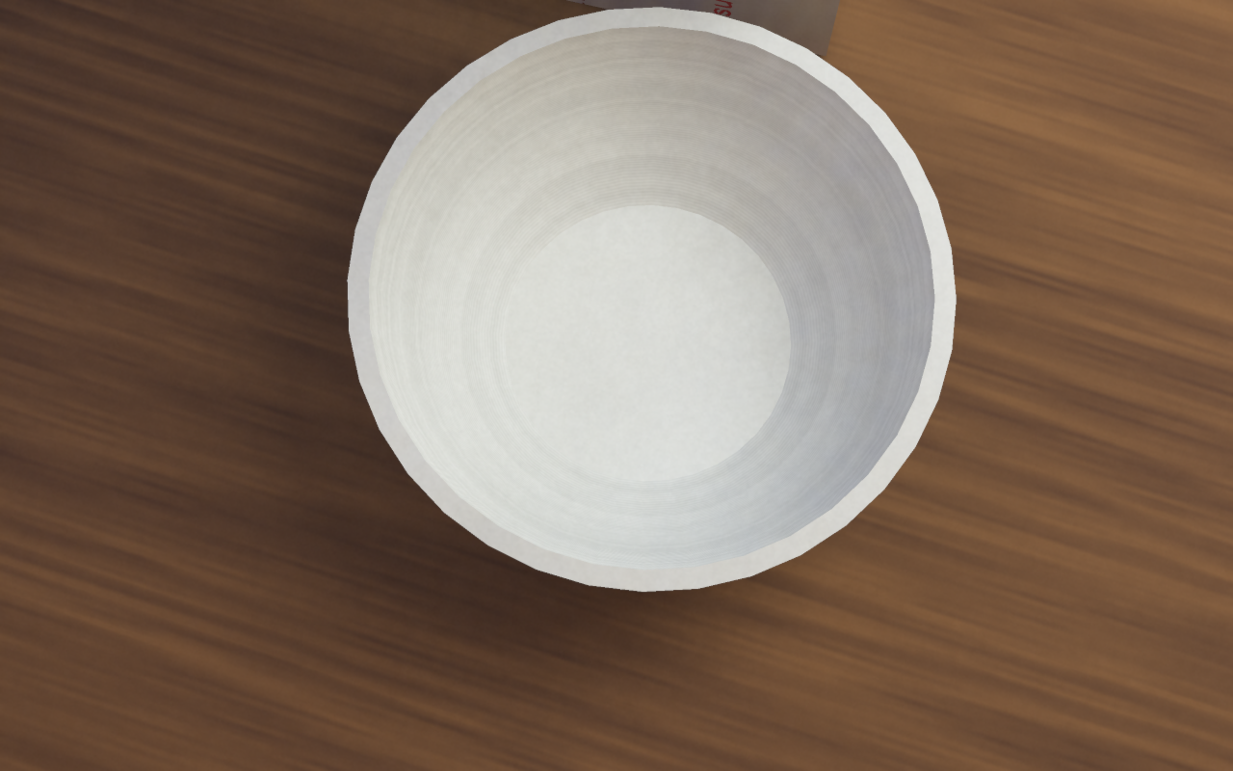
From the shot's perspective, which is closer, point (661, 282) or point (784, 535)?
point (784, 535)

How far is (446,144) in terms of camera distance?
1.058 ft

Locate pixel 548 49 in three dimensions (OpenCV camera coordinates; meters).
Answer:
(-0.010, -0.049, 0.321)

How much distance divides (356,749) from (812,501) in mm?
77

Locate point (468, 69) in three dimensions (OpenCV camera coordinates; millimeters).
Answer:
(-21, -46, 319)

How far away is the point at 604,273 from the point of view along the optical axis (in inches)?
13.39

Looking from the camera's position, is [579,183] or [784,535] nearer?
[784,535]

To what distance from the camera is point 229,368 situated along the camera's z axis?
340 mm

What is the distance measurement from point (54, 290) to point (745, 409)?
4.30 inches

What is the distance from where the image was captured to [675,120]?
0.336 meters

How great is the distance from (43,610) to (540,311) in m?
0.087

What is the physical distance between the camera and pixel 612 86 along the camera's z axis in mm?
331

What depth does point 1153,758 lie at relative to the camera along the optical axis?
0.326 metres

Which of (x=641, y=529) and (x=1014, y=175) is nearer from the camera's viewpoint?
(x=641, y=529)

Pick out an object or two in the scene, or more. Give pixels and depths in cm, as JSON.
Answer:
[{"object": "bowl", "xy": [651, 299], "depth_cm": 33.9}]

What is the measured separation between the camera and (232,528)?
1.096ft

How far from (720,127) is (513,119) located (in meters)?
0.032

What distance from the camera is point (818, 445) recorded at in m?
0.325
